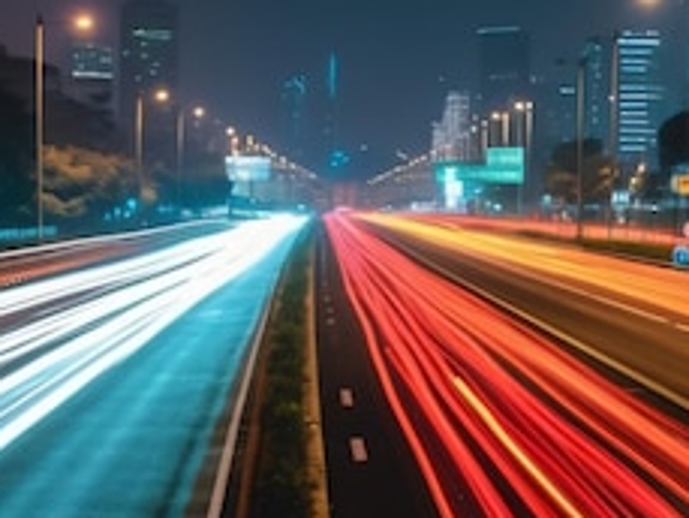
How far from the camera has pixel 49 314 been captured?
113ft

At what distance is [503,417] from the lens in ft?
55.5

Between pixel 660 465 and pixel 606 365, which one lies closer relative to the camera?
pixel 660 465

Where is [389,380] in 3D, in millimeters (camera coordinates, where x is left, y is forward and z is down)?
(-678, 20905, 1810)

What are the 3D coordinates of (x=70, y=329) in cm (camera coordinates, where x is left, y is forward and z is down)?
(586, 3033, 151)

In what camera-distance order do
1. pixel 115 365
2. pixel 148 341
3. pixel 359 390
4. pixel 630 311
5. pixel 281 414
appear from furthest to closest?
pixel 630 311, pixel 148 341, pixel 115 365, pixel 359 390, pixel 281 414

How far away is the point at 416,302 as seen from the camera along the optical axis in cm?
3736

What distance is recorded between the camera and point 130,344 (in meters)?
27.1

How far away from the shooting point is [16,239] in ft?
258

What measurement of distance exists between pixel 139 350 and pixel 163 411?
7.87 meters

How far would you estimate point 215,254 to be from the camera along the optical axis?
71185 millimetres

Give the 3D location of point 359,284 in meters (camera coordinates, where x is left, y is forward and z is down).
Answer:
(-0.50, 45.63, 0.83)

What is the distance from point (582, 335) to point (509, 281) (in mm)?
19282

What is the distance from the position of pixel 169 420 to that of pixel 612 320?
1576 cm

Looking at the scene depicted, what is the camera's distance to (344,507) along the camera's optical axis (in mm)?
11841

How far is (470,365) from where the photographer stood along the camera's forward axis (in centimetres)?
2251

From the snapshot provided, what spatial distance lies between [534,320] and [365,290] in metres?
12.1

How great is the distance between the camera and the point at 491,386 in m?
19.8

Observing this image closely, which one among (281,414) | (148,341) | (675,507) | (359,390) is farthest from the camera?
(148,341)

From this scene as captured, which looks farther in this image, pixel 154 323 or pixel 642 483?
pixel 154 323

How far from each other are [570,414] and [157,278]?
113 ft

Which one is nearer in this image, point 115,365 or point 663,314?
point 115,365

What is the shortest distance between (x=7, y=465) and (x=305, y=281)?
31510 millimetres
